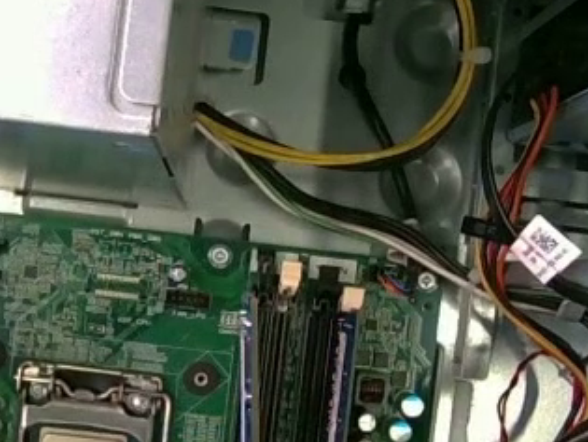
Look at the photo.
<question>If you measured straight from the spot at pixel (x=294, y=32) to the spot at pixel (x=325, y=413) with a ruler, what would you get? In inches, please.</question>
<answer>5.3</answer>
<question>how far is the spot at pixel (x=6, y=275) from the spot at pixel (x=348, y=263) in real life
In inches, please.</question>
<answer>4.7</answer>
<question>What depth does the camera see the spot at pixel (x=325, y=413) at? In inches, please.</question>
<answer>9.8</answer>
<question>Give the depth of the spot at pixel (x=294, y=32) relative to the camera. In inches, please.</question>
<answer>10.8</answer>
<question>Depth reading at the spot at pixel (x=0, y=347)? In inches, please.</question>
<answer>9.6</answer>
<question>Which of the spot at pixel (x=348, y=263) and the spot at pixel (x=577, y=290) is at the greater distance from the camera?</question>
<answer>spot at pixel (x=348, y=263)</answer>
